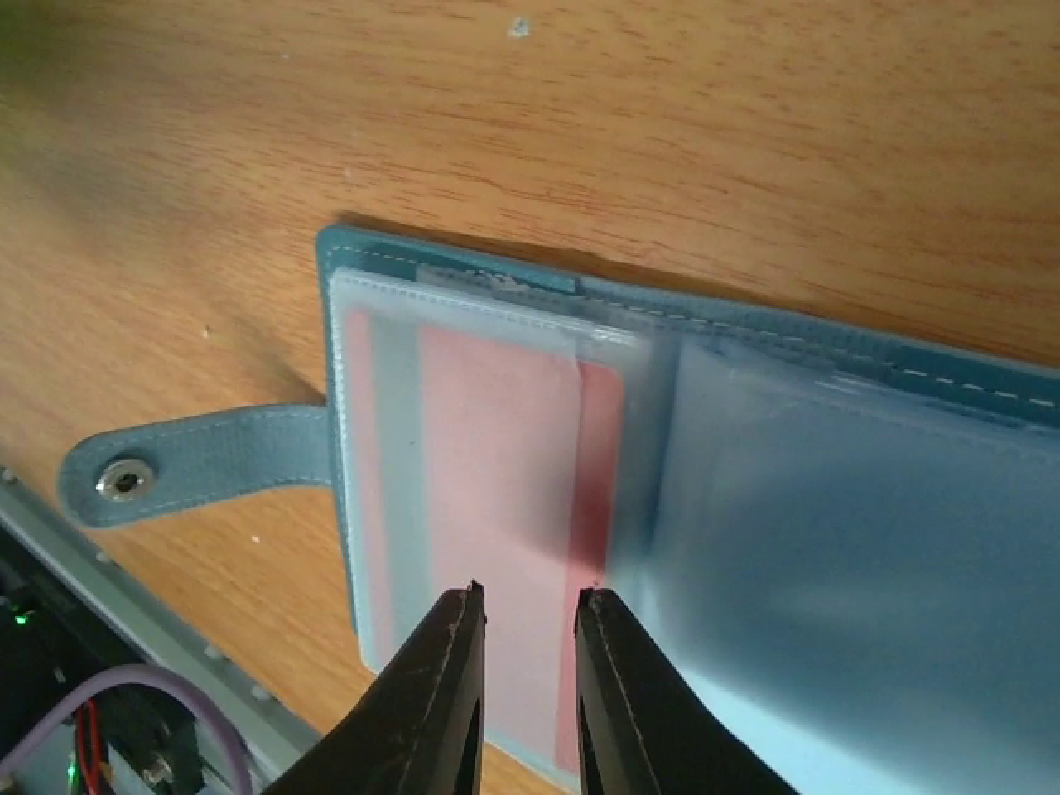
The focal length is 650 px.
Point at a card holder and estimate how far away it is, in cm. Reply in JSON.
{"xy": [819, 501], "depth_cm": 7.9}
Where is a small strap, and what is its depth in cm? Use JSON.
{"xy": [126, 476], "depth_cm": 12.9}
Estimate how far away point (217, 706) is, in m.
0.248
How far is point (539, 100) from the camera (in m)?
0.094
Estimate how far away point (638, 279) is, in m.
0.095
